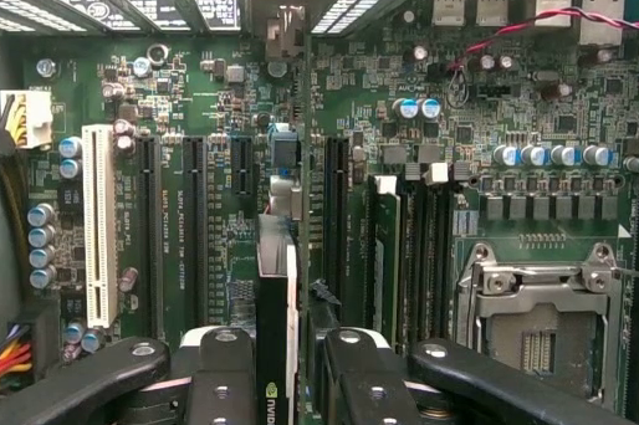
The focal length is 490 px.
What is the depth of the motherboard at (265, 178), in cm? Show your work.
Actual size ~ 27.3 cm
Opposite edges: (29, 156), (636, 213)
Apparent size = sqrt((636 - 29)**2 + (213 - 156)**2) = 610 px
Distance = focal length * actual size / apparent size = 490 * 27.3 / 610 = 21.9 cm
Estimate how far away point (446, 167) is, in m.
0.199
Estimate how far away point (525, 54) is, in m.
0.211
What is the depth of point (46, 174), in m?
0.213
